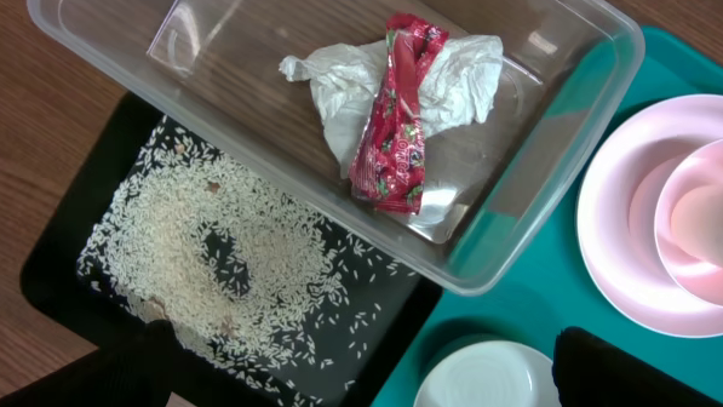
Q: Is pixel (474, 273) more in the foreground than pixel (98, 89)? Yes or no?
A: Yes
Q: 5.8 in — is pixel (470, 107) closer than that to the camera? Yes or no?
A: No
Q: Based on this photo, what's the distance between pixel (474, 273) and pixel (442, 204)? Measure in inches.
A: 3.6
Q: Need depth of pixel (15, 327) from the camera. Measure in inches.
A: 13.0
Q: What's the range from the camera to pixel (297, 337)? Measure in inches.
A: 12.8
